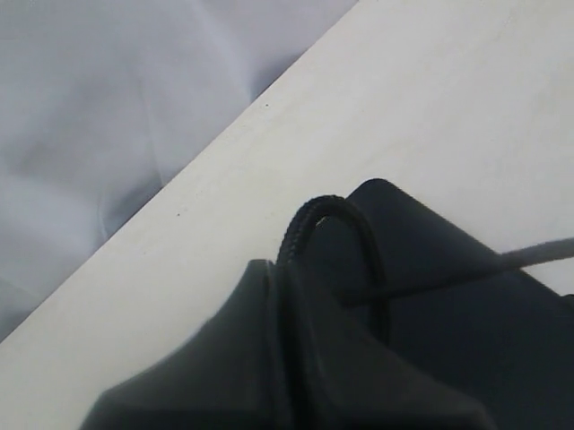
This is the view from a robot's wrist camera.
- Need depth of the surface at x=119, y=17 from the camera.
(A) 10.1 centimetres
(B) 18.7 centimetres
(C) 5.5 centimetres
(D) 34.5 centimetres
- (D)
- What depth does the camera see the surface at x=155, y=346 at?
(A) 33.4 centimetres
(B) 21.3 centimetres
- (A)
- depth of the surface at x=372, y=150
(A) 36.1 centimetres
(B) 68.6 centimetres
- (A)
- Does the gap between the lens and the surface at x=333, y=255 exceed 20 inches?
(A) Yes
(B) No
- (B)
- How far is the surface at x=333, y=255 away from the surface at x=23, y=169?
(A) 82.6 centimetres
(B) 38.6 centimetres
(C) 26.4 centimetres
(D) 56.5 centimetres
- (C)
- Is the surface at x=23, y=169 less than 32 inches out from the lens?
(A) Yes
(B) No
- (A)
